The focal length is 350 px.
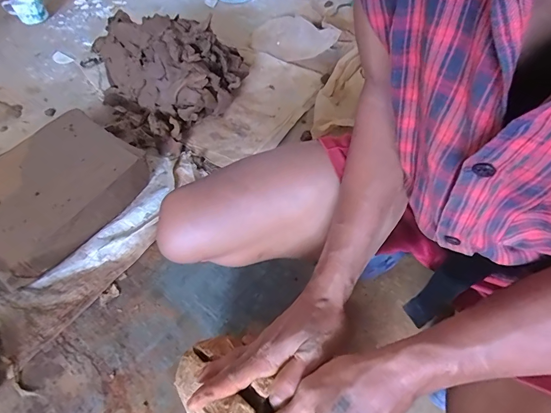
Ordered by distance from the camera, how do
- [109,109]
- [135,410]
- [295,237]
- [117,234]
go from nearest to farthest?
[295,237] → [135,410] → [117,234] → [109,109]

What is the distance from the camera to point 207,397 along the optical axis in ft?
1.142

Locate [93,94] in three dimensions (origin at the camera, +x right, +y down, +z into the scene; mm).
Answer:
(-538, -330, 996)

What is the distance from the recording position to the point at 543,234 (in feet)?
0.881

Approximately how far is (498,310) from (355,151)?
20.4 centimetres

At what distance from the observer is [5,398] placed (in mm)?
564

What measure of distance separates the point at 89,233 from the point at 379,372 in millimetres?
623

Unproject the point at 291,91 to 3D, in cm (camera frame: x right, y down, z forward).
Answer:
(4.4, -33.7, 100.3)

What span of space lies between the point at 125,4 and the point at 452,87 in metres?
1.495

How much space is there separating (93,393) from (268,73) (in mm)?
892

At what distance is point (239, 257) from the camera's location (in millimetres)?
468

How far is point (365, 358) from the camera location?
304mm

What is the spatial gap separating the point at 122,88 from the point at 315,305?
32.06 inches

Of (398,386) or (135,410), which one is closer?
(398,386)

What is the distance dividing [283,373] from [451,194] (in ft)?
0.710

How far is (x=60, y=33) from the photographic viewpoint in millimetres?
1203

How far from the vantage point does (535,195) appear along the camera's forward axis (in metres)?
0.231

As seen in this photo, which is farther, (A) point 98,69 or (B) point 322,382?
(A) point 98,69

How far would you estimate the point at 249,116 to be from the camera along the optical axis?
3.119 feet

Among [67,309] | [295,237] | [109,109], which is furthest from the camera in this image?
[109,109]

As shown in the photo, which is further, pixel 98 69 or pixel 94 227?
pixel 98 69

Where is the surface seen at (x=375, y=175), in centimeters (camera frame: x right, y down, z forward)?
(10.8, -3.4, 38.2)

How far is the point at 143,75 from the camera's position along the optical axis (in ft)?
2.763
